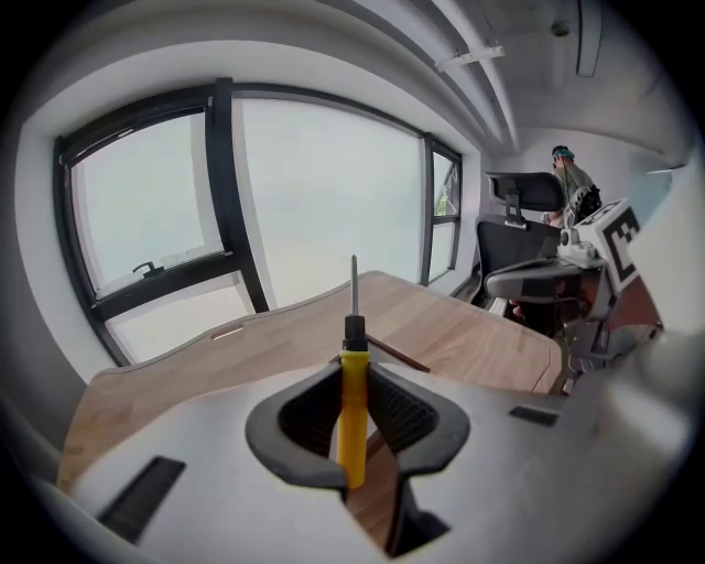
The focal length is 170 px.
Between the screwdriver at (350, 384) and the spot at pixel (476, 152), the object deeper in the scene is the spot at pixel (476, 152).
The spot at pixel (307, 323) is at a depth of 48.9 cm.
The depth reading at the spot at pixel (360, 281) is 72.9 cm.
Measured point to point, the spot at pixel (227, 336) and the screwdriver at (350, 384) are 53.2 cm apart.
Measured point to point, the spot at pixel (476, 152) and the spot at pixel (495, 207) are 75.8 cm apart.
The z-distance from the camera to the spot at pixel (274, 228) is 84.4 cm.
